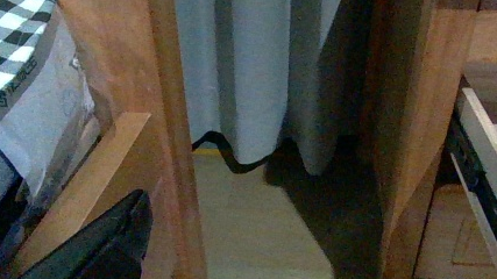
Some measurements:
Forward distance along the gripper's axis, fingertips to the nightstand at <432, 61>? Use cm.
29.9
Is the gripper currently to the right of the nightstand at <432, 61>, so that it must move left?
Nope.
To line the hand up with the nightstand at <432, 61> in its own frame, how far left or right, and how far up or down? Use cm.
right: 11.5 and down: 9.5
